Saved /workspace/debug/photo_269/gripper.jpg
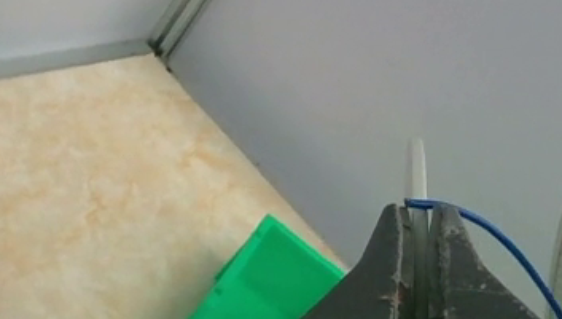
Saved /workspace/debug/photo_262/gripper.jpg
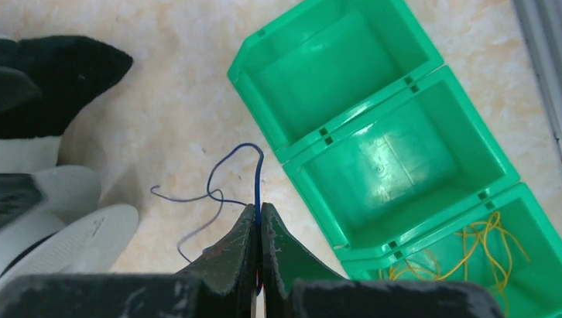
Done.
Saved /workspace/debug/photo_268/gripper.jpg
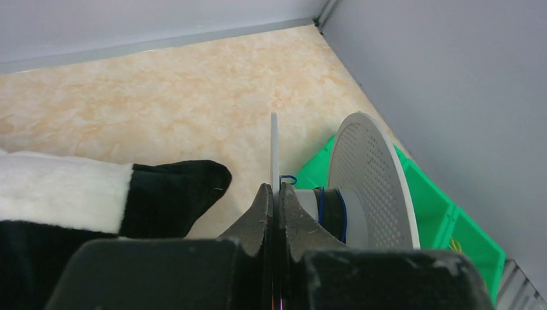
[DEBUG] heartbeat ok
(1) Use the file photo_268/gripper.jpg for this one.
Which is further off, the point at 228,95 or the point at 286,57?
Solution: point at 286,57
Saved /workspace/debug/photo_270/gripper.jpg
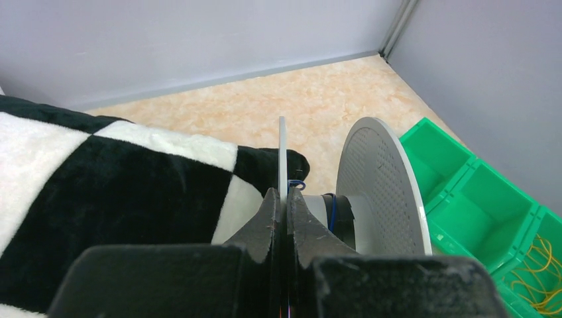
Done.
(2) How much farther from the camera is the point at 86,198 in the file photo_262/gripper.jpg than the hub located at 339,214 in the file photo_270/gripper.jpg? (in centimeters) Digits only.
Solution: 20.5
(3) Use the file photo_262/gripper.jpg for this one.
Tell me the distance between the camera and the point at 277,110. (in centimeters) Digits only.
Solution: 39.6
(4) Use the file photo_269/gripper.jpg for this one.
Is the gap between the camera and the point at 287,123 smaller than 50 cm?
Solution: no
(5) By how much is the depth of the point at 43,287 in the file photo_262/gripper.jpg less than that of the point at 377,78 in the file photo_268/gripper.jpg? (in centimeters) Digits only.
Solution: 66.2
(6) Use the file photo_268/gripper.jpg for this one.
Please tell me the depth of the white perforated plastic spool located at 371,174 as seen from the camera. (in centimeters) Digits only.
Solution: 17.8
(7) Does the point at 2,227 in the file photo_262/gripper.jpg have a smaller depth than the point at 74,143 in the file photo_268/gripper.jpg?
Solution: yes
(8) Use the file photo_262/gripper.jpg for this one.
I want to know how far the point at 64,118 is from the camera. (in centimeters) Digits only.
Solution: 36.1
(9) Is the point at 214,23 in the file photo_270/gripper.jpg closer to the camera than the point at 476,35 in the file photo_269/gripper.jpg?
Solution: yes
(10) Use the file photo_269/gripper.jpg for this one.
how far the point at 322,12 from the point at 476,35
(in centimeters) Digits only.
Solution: 19.9
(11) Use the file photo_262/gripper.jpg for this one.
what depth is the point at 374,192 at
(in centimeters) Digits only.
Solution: 38.5
